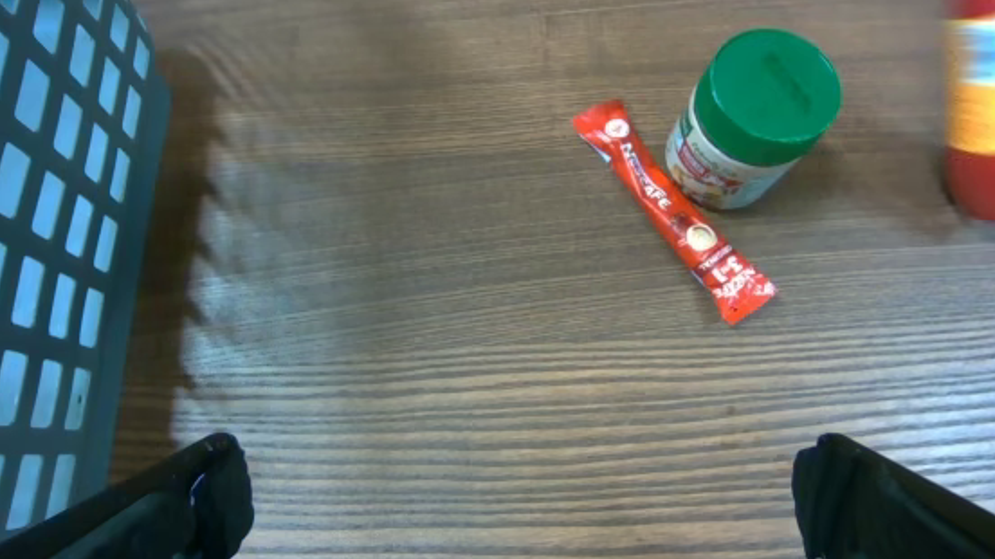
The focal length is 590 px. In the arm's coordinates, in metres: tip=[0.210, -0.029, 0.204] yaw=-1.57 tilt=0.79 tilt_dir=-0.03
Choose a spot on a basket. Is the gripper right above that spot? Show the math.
Basket: at (58, 85)
Going straight down, the gripper lands at: (514, 461)
Gap right in the image ≈ -0.194 m
Gap up in the image ≈ 0.145 m
Image right, in the arm's axes = (cos(yaw), sin(yaw)) = (cos(-1.57), sin(-1.57)) = (0.001, -1.000)
Image up, in the arm's axes = (-sin(yaw), cos(yaw)) = (1.000, 0.001)
Move = gap right * image right + gap up * image up = -0.194 * (0.001, -1.000) + 0.145 * (1.000, 0.001) = (0.145, 0.194) m
Goal = tip + move = (0.210, -0.029) + (0.145, 0.194) = (0.355, 0.165) m
Distance to move = sqrt(0.145^2 + 0.194^2) = 0.242 m
Lined up (within 0.02 m)? 0.242 >= 0.02, so no
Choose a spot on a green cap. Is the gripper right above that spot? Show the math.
Green cap: at (768, 94)
Going straight down, the gripper lands at: (514, 461)
Gap right in the image ≈ 0.118 m
Gap up in the image ≈ 0.169 m
Image right, in the arm's axes = (cos(yaw), sin(yaw)) = (cos(-1.57), sin(-1.57)) = (0.001, -1.000)
Image up, in the arm's axes = (-sin(yaw), cos(yaw)) = (1.000, 0.001)
Move = gap right * image right + gap up * image up = 0.118 * (0.001, -1.000) + 0.169 * (1.000, 0.001) = (0.169, -0.118) m
Goal = tip + move = (0.210, -0.029) + (0.169, -0.118) = (0.379, -0.147) m
Distance to move = sqrt(0.169^2 + (-0.118)^2) = 0.206 m
Lined up (within 0.02 m)? 0.206 >= 0.02, so no
